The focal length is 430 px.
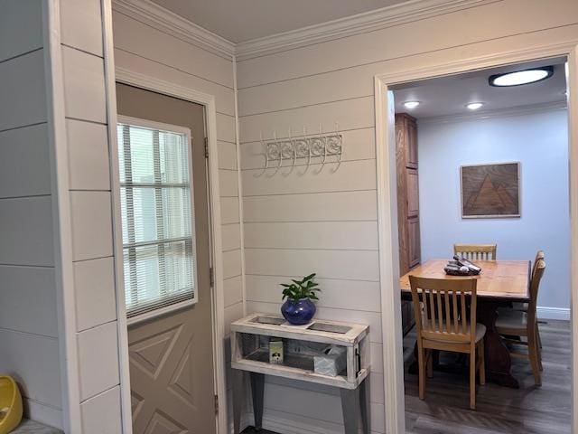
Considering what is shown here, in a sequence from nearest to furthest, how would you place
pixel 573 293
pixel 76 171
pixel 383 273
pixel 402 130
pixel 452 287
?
pixel 76 171
pixel 573 293
pixel 383 273
pixel 452 287
pixel 402 130

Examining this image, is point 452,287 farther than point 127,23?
Yes

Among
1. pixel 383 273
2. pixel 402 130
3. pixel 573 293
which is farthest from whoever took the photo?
pixel 402 130

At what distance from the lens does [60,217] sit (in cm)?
115

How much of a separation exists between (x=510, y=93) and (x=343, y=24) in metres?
2.63

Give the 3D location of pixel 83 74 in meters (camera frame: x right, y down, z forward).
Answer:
(-0.58, -0.40, 1.22)

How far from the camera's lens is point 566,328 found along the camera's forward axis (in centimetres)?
471

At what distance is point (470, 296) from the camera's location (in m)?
3.20

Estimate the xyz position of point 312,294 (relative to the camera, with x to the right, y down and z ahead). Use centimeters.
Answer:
(14, 45, 255)

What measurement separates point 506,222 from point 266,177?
12.1 feet

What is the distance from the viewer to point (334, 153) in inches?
99.3

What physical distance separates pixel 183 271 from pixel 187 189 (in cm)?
45

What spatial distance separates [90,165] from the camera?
1.23 metres

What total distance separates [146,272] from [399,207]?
3.25 m

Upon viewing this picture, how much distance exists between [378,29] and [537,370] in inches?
111

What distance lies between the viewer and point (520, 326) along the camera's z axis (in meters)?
3.45

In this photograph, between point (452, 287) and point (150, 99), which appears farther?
point (452, 287)

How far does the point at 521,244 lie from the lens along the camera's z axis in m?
5.14

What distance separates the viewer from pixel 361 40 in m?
2.43

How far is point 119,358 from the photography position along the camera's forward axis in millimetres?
1308

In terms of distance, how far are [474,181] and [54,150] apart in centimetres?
505

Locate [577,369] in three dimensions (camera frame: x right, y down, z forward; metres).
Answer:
(1.35, 0.71, 2.03)

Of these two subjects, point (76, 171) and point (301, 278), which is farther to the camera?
point (301, 278)
